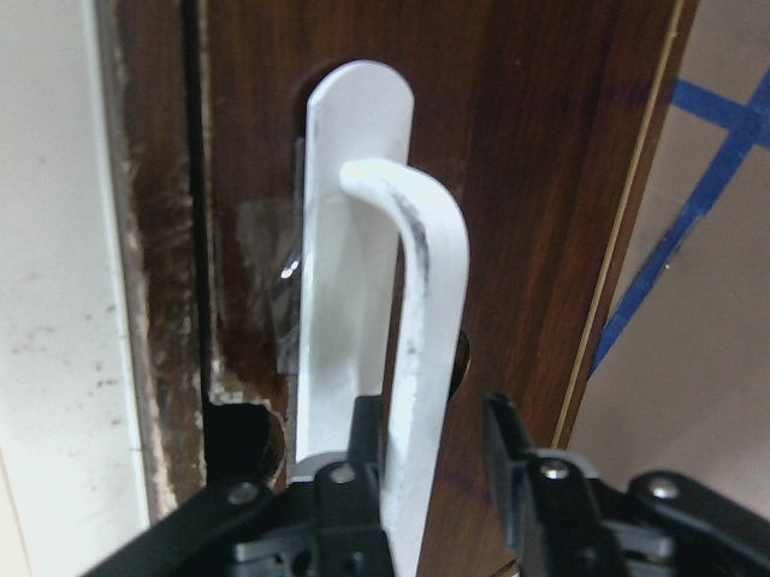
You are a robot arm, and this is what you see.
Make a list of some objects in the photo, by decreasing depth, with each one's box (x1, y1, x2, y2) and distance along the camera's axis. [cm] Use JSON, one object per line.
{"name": "blue tape", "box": [592, 71, 770, 374], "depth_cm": 20.5}
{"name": "brown wooden door", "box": [102, 0, 694, 577], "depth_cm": 17.9}
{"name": "white door handle", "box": [296, 61, 468, 577], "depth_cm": 12.7}

